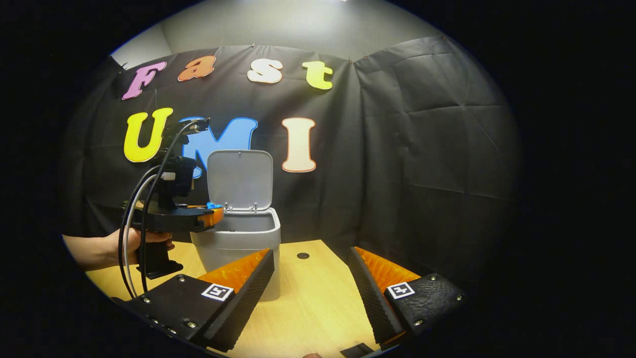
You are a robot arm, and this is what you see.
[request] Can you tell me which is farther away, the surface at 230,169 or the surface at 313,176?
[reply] The surface at 313,176
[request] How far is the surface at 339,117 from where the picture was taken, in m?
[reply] 0.824 meters
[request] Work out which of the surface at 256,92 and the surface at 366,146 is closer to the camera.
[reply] The surface at 256,92
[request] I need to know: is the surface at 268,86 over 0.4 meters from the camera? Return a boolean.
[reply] True
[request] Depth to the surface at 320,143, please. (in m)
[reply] 0.794 meters
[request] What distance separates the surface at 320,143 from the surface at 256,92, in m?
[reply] 0.448 meters
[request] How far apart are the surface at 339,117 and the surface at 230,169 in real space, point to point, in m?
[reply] 0.656 meters
